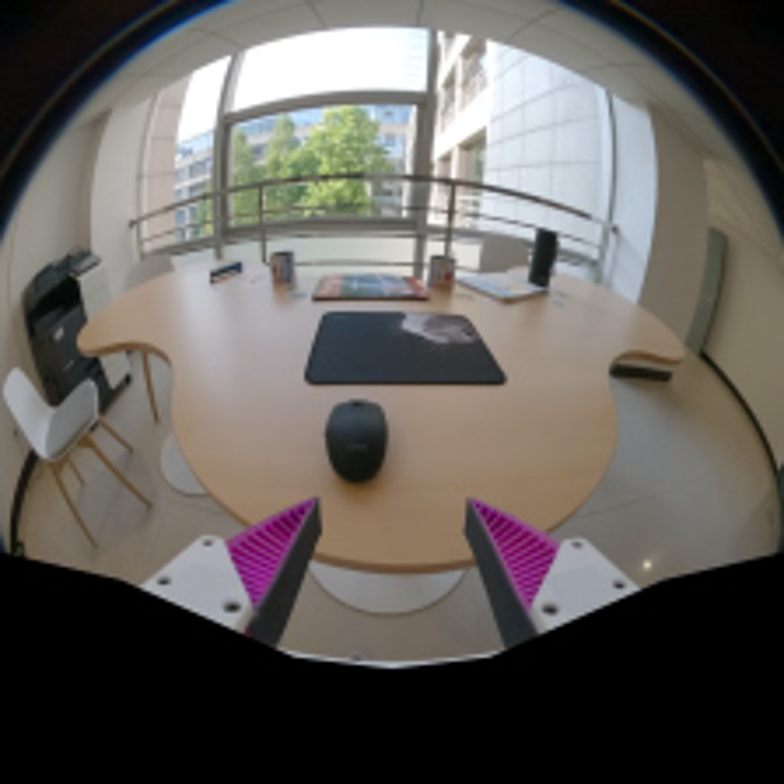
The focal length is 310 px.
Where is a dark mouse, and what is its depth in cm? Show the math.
Position in the image: (355, 435)
Edge pixels: (327, 441), (386, 441)
Apparent size = 386 - 327 = 59 px
Actual size ≈ 5.7 cm
Distance = focal length · actual size / apparent size = 310 · 5.7 / 59 = 29.9 cm
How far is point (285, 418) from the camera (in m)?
0.350
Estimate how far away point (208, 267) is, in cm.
103.2
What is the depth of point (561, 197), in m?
2.242
